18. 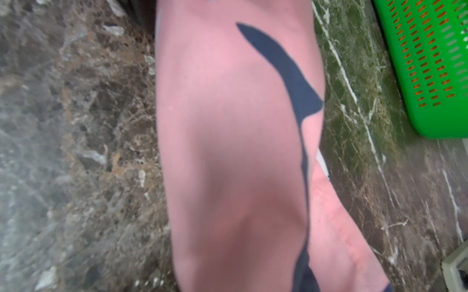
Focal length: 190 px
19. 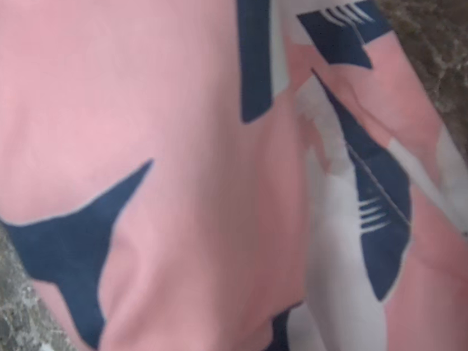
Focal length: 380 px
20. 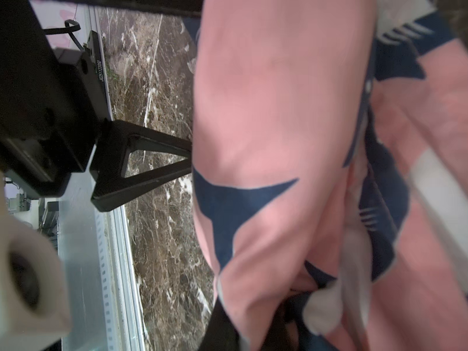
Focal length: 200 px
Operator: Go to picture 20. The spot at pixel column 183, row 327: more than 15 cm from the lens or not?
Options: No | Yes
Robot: No
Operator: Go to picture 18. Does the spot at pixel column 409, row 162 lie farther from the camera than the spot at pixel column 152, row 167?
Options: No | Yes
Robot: Yes
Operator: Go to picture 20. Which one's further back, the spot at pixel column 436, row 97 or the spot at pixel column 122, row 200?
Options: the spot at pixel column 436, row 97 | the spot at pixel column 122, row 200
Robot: the spot at pixel column 122, row 200
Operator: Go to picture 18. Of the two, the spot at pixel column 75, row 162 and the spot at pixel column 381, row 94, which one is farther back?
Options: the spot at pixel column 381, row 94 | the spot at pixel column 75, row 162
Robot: the spot at pixel column 381, row 94
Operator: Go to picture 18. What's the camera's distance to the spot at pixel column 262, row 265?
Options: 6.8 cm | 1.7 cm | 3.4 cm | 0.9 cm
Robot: 6.8 cm
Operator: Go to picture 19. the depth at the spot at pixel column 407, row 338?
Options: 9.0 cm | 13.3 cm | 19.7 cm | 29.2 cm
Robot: 13.3 cm
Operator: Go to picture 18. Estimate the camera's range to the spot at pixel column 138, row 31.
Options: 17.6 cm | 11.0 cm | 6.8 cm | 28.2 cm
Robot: 11.0 cm
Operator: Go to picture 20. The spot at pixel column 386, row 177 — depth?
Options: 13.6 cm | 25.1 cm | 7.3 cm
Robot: 7.3 cm
